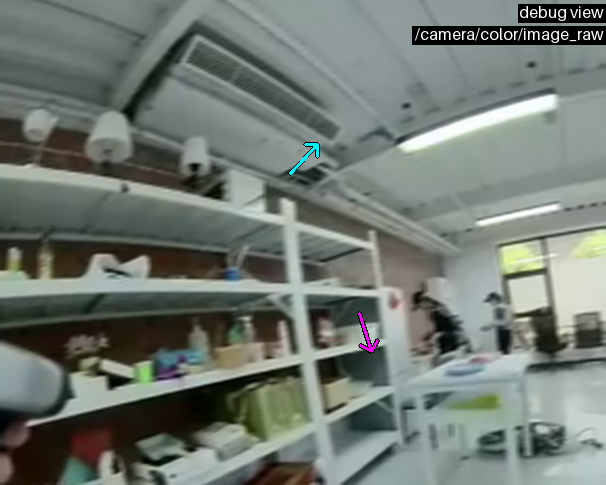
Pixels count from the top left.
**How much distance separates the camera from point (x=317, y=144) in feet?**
~8.9 ft

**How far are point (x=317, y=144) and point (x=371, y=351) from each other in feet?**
~5.9 ft

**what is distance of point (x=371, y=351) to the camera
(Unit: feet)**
~8.6 ft

